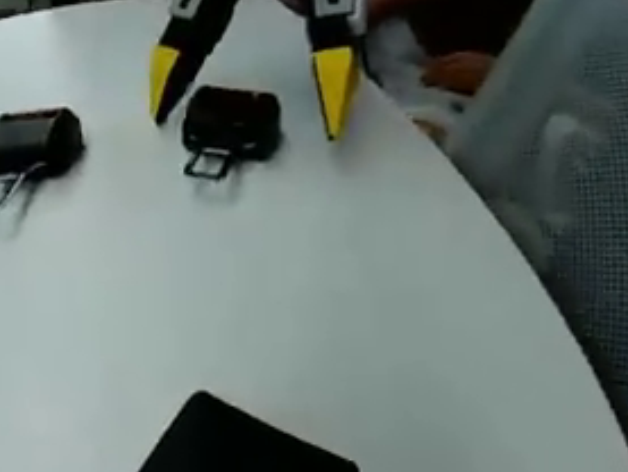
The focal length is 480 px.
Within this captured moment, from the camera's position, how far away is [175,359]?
156 millimetres

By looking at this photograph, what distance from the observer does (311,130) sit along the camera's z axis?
0.30 m

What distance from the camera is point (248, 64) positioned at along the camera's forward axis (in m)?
0.38

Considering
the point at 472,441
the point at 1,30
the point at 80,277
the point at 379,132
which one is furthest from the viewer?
the point at 1,30

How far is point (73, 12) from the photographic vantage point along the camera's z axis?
52.7 cm

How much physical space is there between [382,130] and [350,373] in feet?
0.64

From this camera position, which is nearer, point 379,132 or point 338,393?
point 338,393

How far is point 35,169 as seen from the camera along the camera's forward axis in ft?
0.72

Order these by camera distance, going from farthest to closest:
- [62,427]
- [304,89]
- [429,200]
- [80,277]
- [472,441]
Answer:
[304,89] → [429,200] → [80,277] → [472,441] → [62,427]

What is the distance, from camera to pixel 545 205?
268 mm

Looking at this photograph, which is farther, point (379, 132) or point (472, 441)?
point (379, 132)

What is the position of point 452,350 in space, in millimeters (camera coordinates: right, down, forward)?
(56, 42, 180)

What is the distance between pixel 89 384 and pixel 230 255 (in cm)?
8.1

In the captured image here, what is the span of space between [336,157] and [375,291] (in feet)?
0.34

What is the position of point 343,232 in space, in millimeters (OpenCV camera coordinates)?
(14, -2, 223)

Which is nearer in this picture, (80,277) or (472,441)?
(472,441)

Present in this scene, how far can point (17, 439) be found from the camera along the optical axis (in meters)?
0.12

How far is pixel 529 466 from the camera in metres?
0.15

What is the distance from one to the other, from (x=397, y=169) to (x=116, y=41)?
12.28 inches

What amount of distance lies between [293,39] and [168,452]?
0.43 m

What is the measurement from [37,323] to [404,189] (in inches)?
7.64

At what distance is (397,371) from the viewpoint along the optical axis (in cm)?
16.8

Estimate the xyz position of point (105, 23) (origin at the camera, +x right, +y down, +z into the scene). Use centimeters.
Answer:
(-21.5, -25.2, 47.3)
